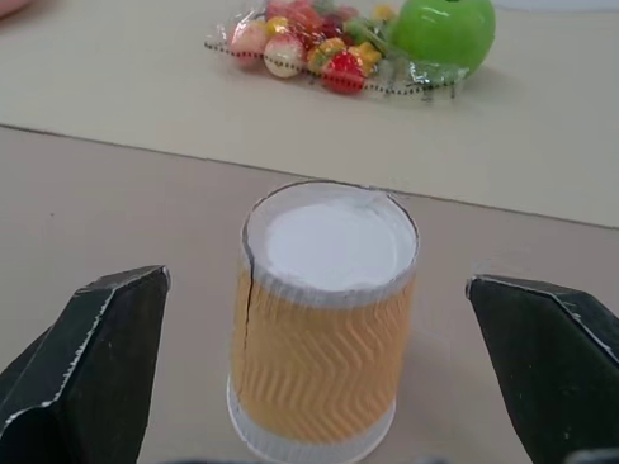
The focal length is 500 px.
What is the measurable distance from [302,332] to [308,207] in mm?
42

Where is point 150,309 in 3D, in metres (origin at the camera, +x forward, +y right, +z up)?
(0.087, -0.028, -0.014)

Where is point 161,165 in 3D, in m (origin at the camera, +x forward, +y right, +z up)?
(0.322, -0.095, 0.043)

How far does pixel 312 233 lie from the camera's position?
153 mm

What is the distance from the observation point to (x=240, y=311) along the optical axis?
6.08 inches

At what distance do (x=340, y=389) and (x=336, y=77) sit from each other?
0.305 meters

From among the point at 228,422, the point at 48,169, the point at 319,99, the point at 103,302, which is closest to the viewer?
the point at 103,302

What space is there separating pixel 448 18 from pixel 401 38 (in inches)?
1.48

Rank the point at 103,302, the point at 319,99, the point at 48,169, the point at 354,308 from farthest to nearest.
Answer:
1. the point at 319,99
2. the point at 48,169
3. the point at 354,308
4. the point at 103,302

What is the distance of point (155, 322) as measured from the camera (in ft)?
0.296

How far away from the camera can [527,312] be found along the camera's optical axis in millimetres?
83

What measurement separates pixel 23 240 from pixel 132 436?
22.3 cm

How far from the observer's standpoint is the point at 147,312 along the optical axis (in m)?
0.086

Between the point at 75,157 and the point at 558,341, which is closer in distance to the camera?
the point at 558,341

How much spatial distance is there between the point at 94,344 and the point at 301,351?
90 millimetres

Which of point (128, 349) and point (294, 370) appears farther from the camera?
point (294, 370)

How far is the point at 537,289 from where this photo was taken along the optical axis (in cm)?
8.2

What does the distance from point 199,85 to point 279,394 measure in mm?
325

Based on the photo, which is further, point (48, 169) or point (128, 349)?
point (48, 169)

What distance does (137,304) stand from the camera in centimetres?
8.0

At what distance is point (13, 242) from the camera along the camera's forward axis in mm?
252

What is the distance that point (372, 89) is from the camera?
1.435ft

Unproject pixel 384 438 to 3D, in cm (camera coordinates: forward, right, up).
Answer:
(18.5, 2.8, -7.7)
